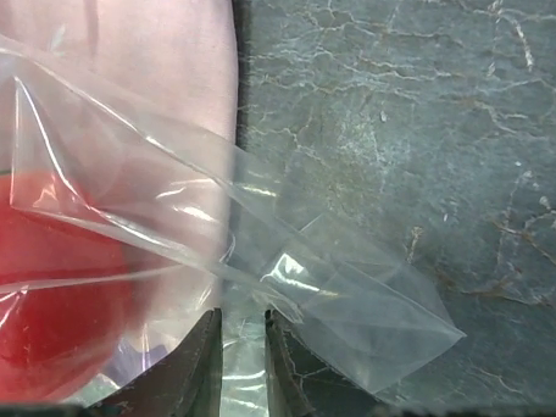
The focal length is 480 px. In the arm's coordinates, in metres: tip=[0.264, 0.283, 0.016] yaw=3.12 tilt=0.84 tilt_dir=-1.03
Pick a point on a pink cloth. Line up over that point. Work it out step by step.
Pink cloth: at (153, 29)
Where the gripper would land: (251, 311)
Gap right in the image ≈ -0.024 m
Gap up in the image ≈ 0.085 m
Image right, in the arm's axes = (cos(yaw), sin(yaw)) = (cos(3.12), sin(3.12)) = (-1.000, 0.022)
Image up, in the arm's axes = (-sin(yaw), cos(yaw)) = (-0.022, -1.000)
Move = gap right × image right + gap up × image up = -0.024 × (-1.000, 0.022) + 0.085 × (-0.022, -1.000) = (0.022, -0.086) m
Target = tip + move = (0.264, 0.283) + (0.022, -0.086) = (0.286, 0.197) m
Length of the move = √(0.022² + (-0.086)²) = 0.089 m
Already lined up (within 0.02 m)? 0.089 ≥ 0.02, so no
